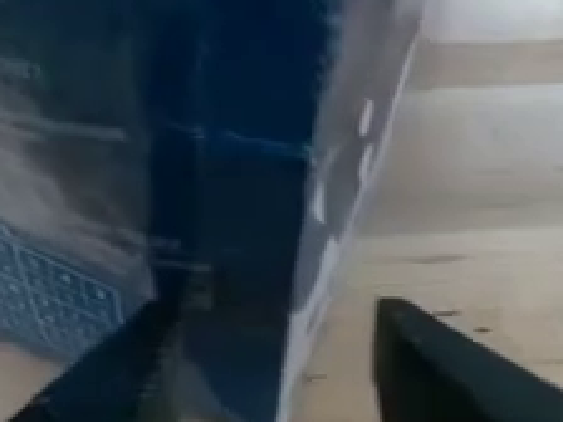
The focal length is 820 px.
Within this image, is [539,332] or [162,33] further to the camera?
[539,332]

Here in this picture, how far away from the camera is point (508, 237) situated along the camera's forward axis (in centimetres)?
18.7

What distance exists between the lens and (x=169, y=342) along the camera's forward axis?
0.091 meters

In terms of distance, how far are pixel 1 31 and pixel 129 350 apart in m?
0.036

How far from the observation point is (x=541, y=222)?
190 mm

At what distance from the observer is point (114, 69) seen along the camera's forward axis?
0.079 m

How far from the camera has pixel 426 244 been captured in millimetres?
184

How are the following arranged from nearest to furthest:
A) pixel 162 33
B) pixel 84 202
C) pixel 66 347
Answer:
pixel 162 33
pixel 84 202
pixel 66 347

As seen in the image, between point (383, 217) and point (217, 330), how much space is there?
0.081 meters

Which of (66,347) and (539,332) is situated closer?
(66,347)

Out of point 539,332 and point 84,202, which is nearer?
point 84,202

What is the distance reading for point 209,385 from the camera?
131 mm

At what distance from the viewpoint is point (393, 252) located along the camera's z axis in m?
0.183

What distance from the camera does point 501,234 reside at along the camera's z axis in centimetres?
18.8

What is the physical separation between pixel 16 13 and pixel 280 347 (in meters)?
0.060

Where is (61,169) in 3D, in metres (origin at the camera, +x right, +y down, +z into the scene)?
(-0.026, -0.005, 0.094)

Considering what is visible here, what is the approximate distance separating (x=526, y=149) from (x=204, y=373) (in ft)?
0.365

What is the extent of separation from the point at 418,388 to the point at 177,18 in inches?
1.85

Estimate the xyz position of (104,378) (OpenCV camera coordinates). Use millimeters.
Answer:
(-17, 16, 78)

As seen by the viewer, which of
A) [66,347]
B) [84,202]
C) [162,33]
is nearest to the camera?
[162,33]

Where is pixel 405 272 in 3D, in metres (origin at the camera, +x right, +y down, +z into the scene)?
(0.026, 0.013, 0.180)

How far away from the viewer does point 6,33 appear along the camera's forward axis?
0.257ft

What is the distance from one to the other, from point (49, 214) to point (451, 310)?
3.90 inches
